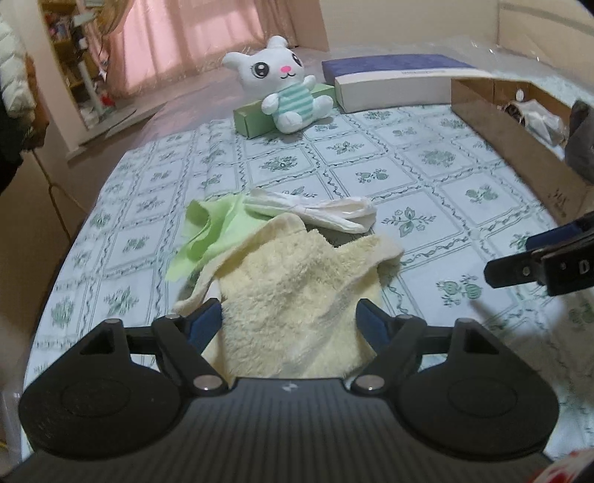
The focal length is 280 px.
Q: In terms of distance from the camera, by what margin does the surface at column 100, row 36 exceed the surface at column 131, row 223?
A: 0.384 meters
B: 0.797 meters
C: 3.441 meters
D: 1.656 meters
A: B: 0.797 meters
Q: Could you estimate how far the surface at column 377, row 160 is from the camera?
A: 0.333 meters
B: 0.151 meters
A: A: 0.333 meters
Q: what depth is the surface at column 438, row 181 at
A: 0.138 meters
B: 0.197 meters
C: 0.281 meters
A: C: 0.281 meters
